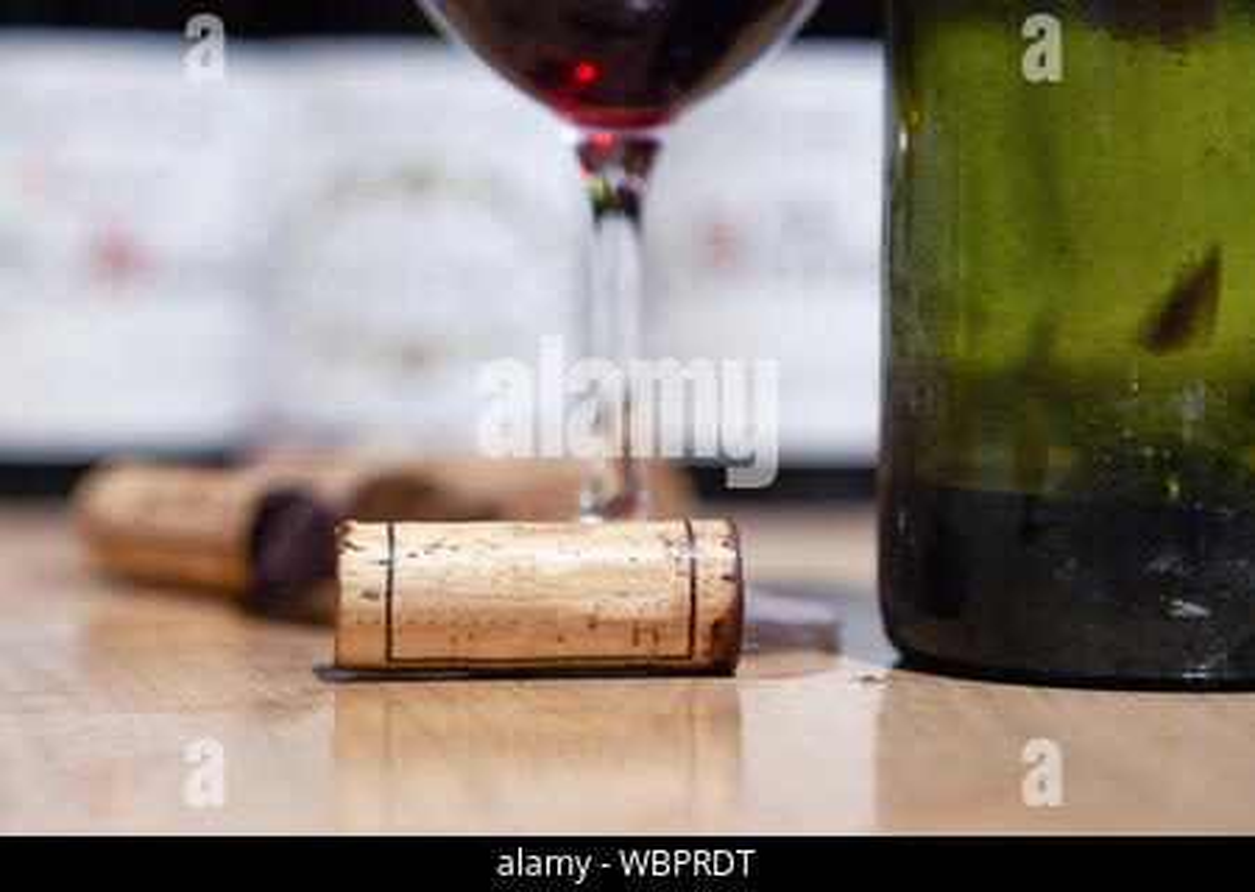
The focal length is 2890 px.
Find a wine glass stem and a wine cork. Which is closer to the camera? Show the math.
Wine glass stem: pixel (614, 310), depth ≈ 39.1 cm
Wine cork: pixel (539, 597), depth ≈ 33.6 cm
Comparison: 33.6 < 39.1
Closer: wine cork
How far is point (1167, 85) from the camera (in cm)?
33.3
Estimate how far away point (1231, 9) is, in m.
0.331
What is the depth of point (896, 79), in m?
0.358
